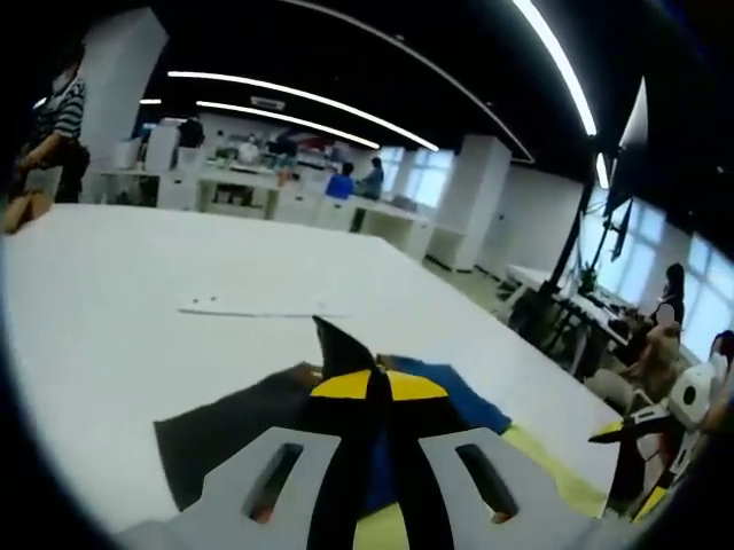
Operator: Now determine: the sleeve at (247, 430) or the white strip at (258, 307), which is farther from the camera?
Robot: In this photo, of the sleeve at (247, 430) and the white strip at (258, 307), the more distant one is the white strip.
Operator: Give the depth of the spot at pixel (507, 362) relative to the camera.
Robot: The z-distance from the camera to the spot at pixel (507, 362) is 42.5cm.
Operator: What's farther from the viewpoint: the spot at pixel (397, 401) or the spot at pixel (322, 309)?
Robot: Comparing the spot at pixel (397, 401) with the spot at pixel (322, 309), the object at greater depth is the spot at pixel (322, 309).
